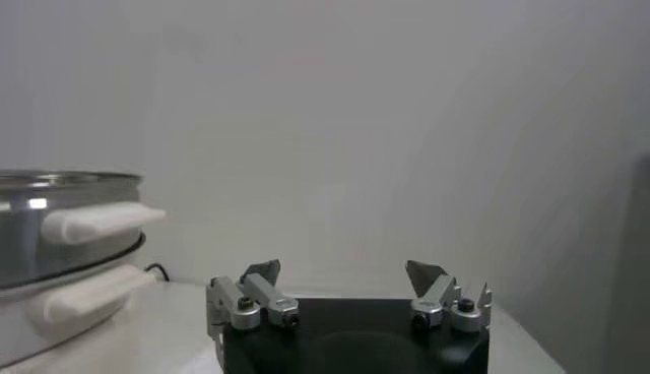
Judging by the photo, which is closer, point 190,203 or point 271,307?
point 271,307

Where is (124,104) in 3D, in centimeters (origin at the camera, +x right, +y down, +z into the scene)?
(-39.4, -16.2, 63.6)

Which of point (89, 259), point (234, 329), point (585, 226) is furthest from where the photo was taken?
point (585, 226)

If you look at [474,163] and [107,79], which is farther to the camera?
[107,79]

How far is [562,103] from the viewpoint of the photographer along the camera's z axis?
0.557m

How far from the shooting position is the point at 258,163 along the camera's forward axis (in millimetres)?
617

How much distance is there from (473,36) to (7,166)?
93.3 centimetres

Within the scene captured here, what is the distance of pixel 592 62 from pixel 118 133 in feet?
2.819

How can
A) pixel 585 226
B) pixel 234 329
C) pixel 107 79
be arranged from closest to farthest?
pixel 234 329, pixel 585 226, pixel 107 79

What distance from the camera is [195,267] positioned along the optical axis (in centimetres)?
64.6

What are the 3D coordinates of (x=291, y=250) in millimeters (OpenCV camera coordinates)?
(-69, 116, 624)

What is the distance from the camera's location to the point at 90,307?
0.252 meters

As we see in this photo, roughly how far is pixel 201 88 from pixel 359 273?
0.451 meters

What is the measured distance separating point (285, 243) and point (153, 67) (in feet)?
1.360

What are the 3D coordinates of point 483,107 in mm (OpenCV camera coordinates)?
(267, -139, 569)

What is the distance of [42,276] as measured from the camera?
249 mm

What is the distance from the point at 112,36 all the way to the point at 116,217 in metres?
0.531

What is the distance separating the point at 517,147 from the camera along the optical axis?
570 mm

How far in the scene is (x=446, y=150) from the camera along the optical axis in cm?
58.2

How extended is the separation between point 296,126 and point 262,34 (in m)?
0.176

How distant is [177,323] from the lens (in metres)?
0.489

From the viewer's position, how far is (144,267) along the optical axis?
65.8 centimetres
